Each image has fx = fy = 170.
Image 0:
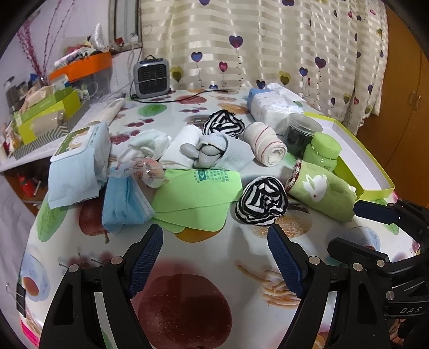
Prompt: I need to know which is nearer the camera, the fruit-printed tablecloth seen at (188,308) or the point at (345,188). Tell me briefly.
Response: I'd say the fruit-printed tablecloth seen at (188,308).

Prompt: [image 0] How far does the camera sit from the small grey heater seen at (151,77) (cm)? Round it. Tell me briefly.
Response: I'd say 42 centimeters.

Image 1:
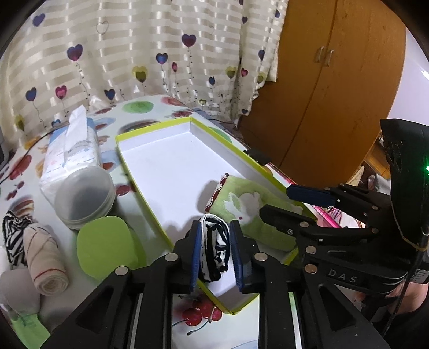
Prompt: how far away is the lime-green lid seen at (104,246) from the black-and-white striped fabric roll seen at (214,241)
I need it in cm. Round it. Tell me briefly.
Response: About 9 centimeters apart.

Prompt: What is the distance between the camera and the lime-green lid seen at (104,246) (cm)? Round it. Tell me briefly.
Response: Its depth is about 9 centimeters.

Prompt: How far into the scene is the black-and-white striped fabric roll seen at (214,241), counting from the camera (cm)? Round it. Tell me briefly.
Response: Roughly 14 centimeters.

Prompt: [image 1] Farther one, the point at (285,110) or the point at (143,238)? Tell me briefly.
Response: The point at (285,110), I'd say.

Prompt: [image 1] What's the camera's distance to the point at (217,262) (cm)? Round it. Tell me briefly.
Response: Close to 13 centimeters.

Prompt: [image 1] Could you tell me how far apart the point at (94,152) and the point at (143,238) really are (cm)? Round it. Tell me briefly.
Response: Somewhere around 11 centimeters.

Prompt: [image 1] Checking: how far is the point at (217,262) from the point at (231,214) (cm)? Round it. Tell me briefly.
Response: Roughly 5 centimeters in a straight line.

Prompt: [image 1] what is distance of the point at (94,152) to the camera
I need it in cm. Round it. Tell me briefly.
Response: It's roughly 15 centimeters from the lens.

